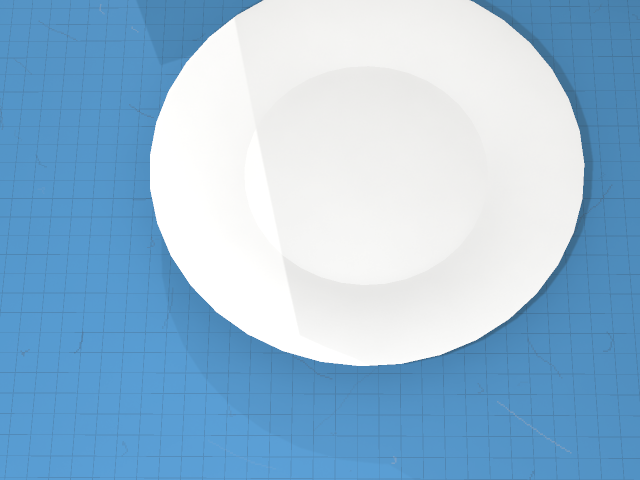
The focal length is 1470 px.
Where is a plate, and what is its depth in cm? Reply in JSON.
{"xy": [366, 175], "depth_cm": 70.8}
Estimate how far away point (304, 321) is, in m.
0.67
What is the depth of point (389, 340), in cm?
66.3
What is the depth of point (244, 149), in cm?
71.4
